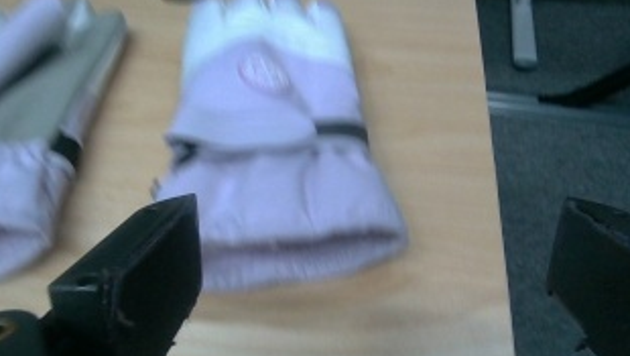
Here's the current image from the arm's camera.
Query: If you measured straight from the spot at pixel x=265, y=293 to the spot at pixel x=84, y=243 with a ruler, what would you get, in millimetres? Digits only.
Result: 95
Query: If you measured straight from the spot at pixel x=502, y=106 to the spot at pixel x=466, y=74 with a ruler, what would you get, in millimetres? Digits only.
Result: 1029
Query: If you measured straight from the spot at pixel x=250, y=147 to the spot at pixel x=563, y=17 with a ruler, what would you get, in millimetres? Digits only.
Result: 1735
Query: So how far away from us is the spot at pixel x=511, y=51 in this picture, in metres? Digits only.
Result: 1.414
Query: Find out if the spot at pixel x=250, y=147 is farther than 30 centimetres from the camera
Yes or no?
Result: No
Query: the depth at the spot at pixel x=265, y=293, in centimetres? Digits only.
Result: 19.3
